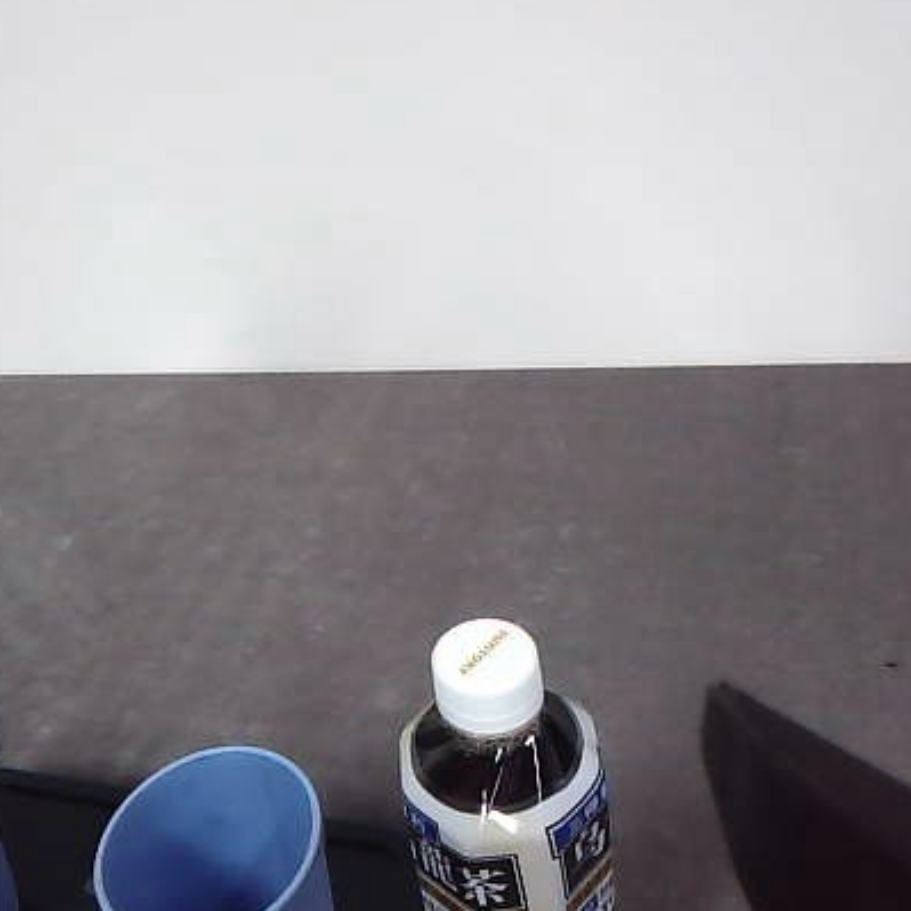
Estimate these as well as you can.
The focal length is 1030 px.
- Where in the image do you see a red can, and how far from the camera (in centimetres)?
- I can't spot any red can.
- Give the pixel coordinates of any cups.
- (224, 871)
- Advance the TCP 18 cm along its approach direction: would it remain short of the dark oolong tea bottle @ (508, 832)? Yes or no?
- no
